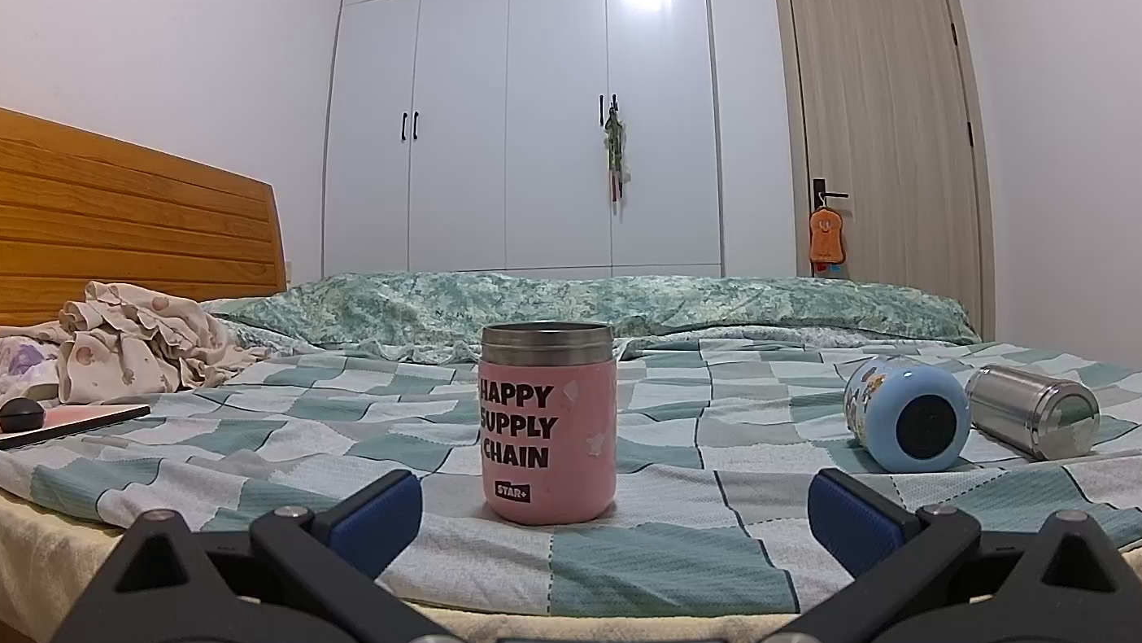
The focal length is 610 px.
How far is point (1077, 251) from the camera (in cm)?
174.2
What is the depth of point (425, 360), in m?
1.09
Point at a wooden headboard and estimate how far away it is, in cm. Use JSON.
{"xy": [173, 216], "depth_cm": 144.2}
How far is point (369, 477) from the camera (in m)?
0.40
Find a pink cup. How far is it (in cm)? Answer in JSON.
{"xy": [544, 373], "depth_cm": 32.9}
